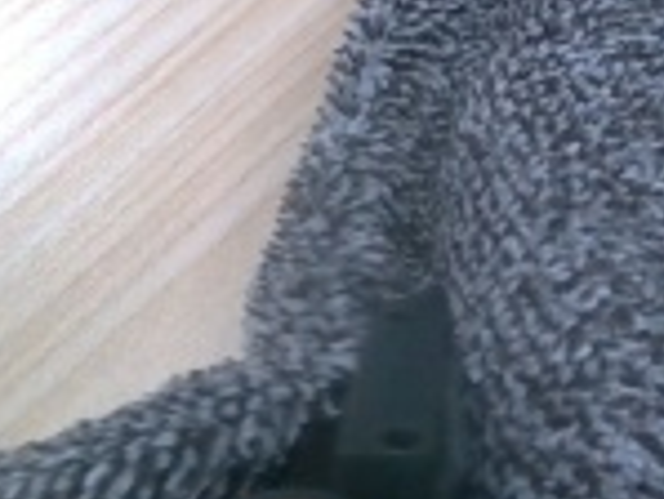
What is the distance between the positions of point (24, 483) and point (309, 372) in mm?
27

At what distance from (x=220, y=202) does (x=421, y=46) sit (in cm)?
3.9

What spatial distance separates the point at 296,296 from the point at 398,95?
0.028 m

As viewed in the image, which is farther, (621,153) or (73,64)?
(73,64)

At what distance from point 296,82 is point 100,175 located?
3.2 cm

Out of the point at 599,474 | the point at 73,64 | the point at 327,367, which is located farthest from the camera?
the point at 73,64

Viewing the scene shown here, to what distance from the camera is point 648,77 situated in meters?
0.098

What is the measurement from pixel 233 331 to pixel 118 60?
58 mm

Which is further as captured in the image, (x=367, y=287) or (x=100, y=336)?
(x=100, y=336)

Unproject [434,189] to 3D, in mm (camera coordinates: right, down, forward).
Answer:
(12, -7, 108)

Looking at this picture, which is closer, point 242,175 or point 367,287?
point 367,287

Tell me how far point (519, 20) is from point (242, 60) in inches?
2.19

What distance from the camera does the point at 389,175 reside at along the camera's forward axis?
11.0cm

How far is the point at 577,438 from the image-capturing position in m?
0.077

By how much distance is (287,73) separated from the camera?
0.153 meters

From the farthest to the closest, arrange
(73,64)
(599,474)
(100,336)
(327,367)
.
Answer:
(73,64), (100,336), (327,367), (599,474)

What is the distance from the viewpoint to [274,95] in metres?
0.151

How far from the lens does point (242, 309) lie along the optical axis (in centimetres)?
11.6

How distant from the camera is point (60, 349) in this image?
0.128m

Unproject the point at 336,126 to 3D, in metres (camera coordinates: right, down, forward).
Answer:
(0.001, -0.014, 0.115)

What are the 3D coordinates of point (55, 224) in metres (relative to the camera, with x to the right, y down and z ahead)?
(-0.037, -0.003, 0.140)

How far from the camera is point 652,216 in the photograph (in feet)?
0.298

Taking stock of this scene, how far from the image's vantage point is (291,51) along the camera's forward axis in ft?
0.512
